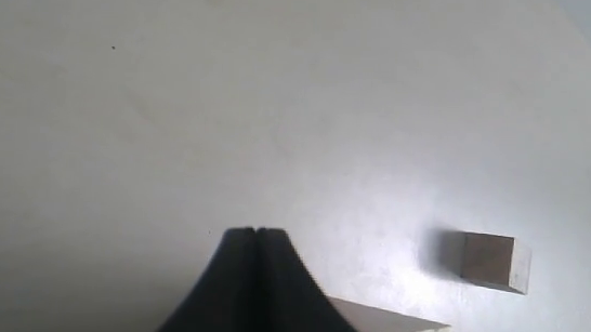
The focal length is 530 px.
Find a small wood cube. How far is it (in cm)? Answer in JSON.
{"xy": [496, 259], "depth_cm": 43.3}
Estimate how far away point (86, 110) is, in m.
0.22
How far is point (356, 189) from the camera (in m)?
0.35
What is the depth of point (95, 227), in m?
0.22
